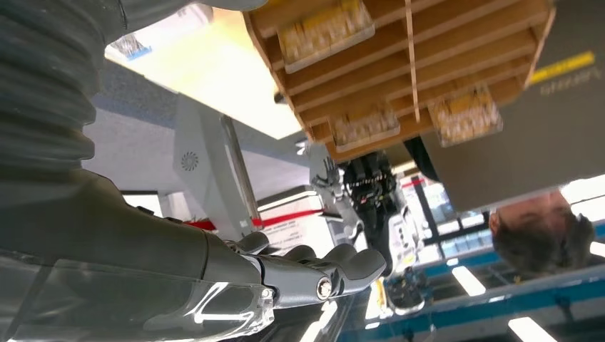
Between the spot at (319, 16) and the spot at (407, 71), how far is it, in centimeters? About 9.7 centimeters.
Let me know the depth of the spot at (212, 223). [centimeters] About 140.1 centimeters.
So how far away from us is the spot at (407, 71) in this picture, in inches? About 9.8 inches.
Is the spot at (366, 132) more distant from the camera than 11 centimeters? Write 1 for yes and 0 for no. 1
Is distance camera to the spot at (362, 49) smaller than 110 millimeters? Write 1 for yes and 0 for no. 0
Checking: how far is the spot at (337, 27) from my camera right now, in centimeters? About 18.2 centimeters.
